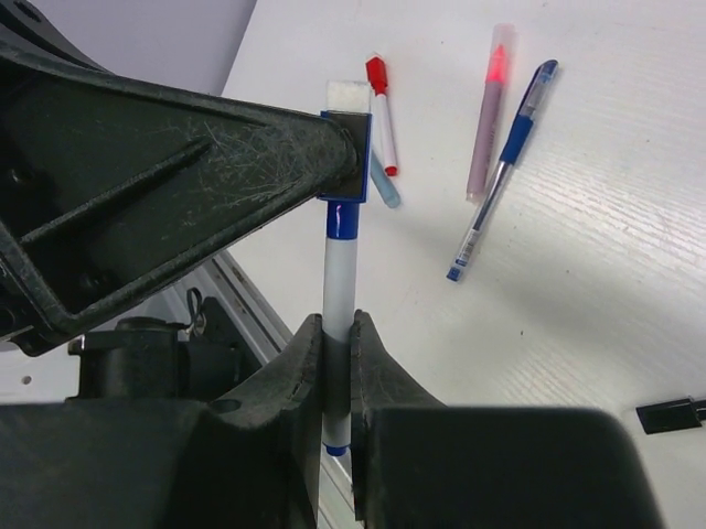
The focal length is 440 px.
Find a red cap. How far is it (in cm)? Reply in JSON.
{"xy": [376, 65], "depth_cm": 36.3}
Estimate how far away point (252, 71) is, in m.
0.53
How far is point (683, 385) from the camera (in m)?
0.20
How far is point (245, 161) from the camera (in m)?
0.11
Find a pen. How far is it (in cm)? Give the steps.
Position in the image: (543, 77)
Edges: (454, 280), (550, 60)
Size in the image = √((550 − 454)² + (280 − 60)²) = 240 px
Physical size ≈ 14.8 cm
Depth = focal length × physical size / size in the image = 440 × 14.8 / 240 = 27.1 cm
